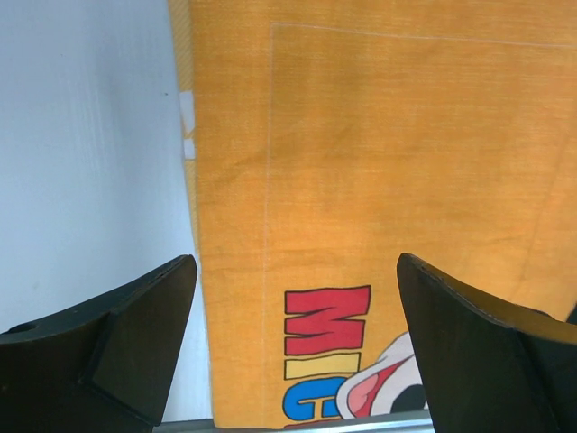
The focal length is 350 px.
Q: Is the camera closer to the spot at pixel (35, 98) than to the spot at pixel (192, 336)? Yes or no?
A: yes
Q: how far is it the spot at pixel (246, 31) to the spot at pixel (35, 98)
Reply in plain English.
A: Just about 13 centimeters.
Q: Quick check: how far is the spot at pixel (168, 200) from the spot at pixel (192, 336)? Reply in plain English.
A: Around 12 centimeters, point to point.
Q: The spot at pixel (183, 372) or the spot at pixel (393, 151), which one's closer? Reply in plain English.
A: The spot at pixel (393, 151), it seems.
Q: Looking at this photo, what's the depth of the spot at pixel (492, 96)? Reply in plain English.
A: I'd estimate 24 centimeters.
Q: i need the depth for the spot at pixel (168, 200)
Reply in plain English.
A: Looks like 24 centimeters.
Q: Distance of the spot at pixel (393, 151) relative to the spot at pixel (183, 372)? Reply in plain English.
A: About 26 centimeters.
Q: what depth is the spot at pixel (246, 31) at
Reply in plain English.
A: The spot at pixel (246, 31) sits about 20 centimeters away.
